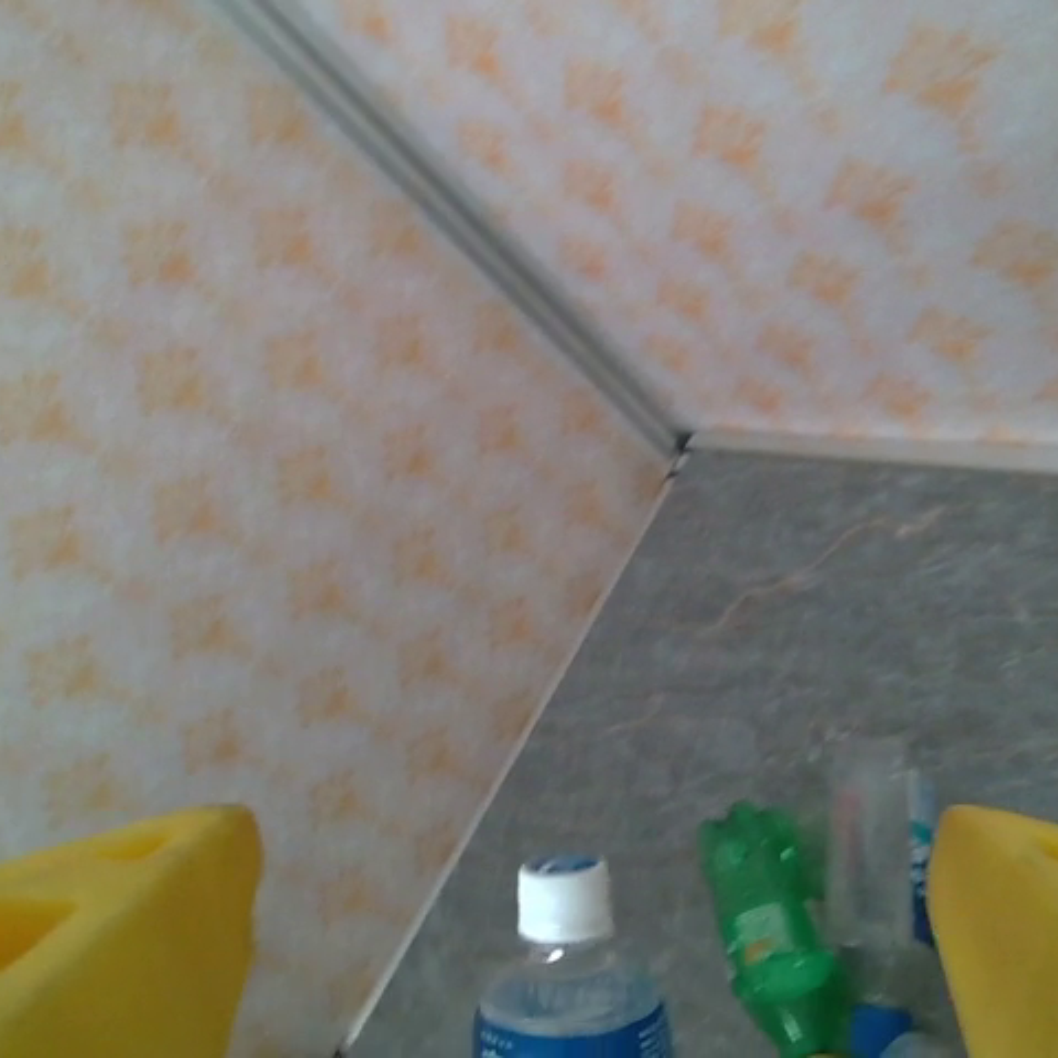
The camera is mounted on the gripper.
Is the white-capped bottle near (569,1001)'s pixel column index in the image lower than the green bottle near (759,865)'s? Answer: Yes
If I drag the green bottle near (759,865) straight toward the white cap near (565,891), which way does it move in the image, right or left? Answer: Left
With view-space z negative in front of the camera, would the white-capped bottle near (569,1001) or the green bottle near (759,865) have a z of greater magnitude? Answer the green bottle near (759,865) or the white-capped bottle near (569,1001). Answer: The green bottle
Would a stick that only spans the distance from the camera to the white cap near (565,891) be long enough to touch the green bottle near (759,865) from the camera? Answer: No
